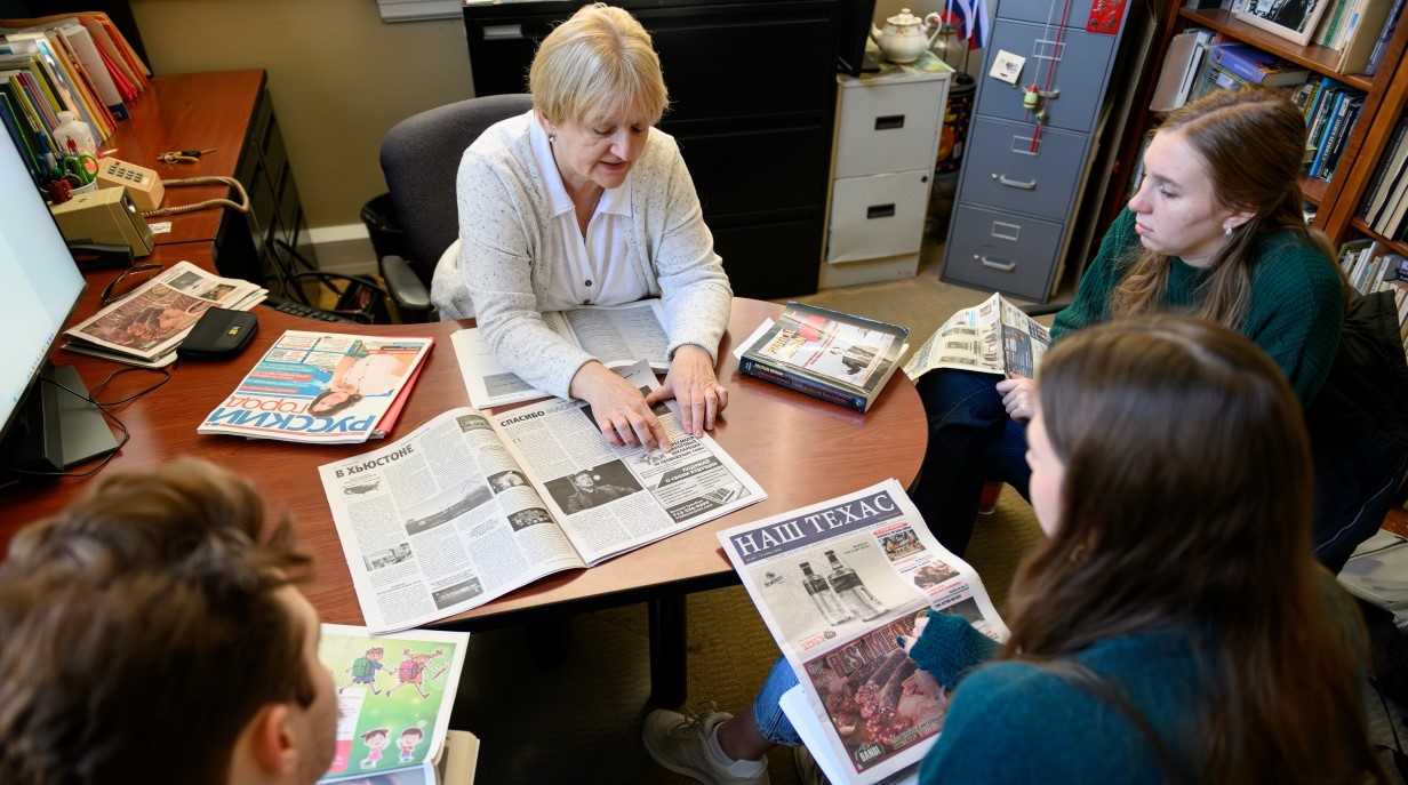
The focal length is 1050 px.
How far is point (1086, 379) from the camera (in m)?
1.027
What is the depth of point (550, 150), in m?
1.729
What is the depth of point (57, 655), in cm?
78.3
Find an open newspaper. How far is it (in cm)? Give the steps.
Location: (513, 505)
Edges: (340, 535), (736, 463)
Size in the image = sqrt((736 - 340)**2 + (535 - 463)**2) = 402 px
True size ~ 54.0 cm
Depth = focal length * true size / size in the image = 1050 * 54.0 / 402 = 141.0 cm
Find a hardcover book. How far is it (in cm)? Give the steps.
Location: (826, 354)
Edges: (746, 347), (898, 360)
Size in the image = sqrt((898 - 746)**2 + (360 - 347)**2) = 153 px
True size ~ 24.0 cm
Depth = focal length * true size / size in the image = 1050 * 24.0 / 153 = 164.7 cm
